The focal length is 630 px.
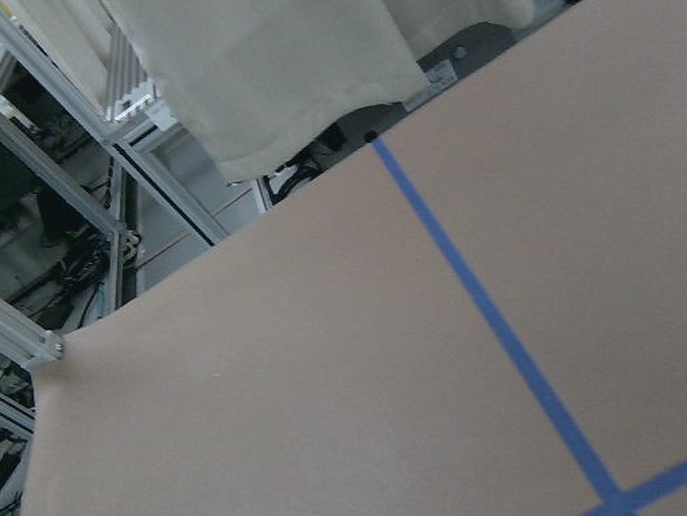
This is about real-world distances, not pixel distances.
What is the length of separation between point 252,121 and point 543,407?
915 millimetres

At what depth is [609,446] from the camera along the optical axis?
1.014 feet

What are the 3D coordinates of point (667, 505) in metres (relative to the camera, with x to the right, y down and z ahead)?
(0.143, 0.110, 0.280)

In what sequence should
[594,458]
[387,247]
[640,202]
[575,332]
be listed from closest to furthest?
[594,458] → [575,332] → [640,202] → [387,247]

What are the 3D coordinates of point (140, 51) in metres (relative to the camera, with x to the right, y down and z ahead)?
(-0.338, -0.344, 1.036)

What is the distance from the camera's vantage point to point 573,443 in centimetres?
31.8

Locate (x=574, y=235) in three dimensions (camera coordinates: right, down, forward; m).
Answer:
(0.146, -0.014, 0.402)

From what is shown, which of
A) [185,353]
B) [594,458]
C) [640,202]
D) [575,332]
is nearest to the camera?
[594,458]

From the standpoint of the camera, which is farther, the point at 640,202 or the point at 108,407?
the point at 108,407

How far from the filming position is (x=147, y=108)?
3.629ft

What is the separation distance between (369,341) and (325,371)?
3.8cm

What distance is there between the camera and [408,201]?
0.507 m

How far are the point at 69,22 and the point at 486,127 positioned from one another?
1.146 metres

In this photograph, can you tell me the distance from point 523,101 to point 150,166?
83.3 centimetres

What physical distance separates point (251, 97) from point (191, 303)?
0.645 m

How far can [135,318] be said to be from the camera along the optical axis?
604 mm

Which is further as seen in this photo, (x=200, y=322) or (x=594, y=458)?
(x=200, y=322)

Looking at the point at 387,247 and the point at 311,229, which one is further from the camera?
the point at 311,229

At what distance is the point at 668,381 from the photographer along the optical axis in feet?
1.033

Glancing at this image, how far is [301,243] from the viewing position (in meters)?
0.546

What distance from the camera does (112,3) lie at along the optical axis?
38.67 inches

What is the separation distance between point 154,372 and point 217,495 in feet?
0.515

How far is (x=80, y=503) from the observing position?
0.477m
